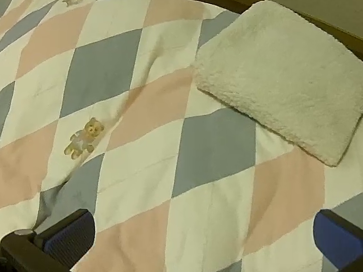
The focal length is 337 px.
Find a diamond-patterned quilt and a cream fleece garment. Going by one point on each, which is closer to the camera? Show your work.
Diamond-patterned quilt: at (54, 95), depth ≈ 59.1 cm
Cream fleece garment: at (284, 86), depth ≈ 53.5 cm
Comparison: 53.5 < 59.1
Answer: cream fleece garment
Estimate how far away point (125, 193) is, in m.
0.503
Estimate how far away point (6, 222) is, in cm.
47.8
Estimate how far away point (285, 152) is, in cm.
54.0
